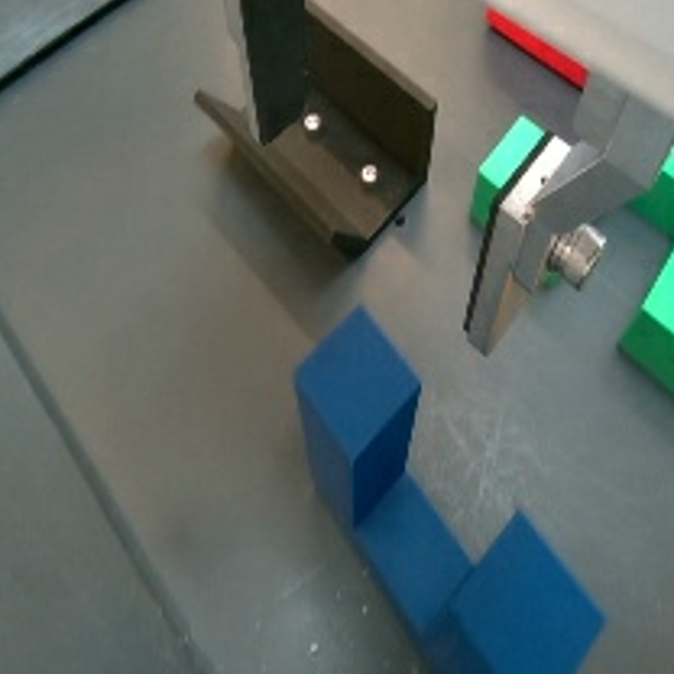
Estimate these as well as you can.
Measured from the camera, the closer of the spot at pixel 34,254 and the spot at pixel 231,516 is the spot at pixel 231,516.
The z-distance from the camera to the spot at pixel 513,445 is 256 mm.
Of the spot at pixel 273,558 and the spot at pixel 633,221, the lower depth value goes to the spot at pixel 273,558.
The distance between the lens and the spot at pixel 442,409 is 265 mm.
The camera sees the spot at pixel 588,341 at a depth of 275 mm.
